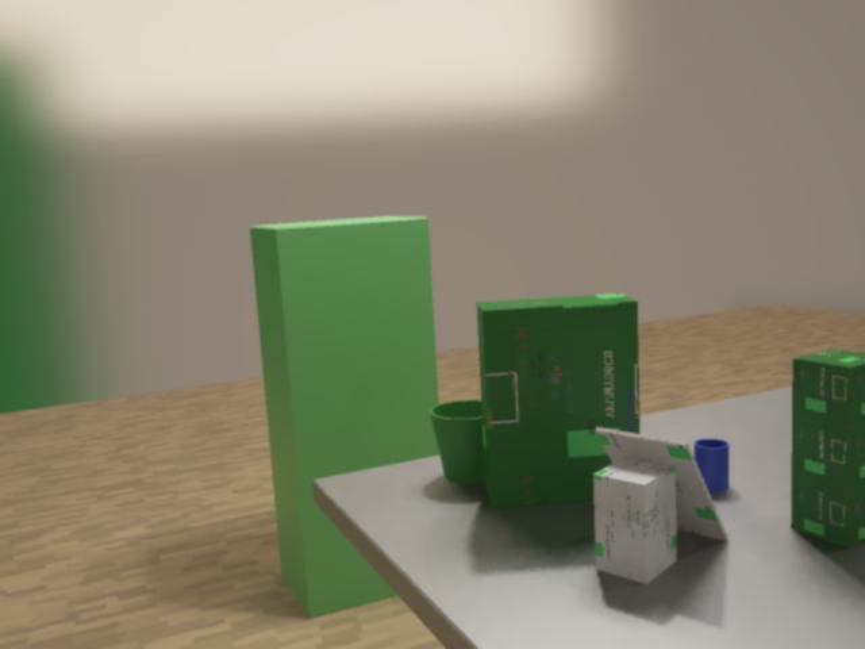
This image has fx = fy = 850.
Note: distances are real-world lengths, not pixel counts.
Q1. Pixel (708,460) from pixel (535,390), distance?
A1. 199 millimeters

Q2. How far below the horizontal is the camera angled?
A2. 9°

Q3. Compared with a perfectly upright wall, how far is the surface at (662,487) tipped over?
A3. 0°

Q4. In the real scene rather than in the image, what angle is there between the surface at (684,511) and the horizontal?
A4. 54°

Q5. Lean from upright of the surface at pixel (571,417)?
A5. 0°

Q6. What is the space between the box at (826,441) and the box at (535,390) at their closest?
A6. 150 millimeters

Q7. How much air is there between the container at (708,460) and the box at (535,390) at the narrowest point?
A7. 64 millimeters

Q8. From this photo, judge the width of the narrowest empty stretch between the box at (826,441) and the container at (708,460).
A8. 103 millimeters

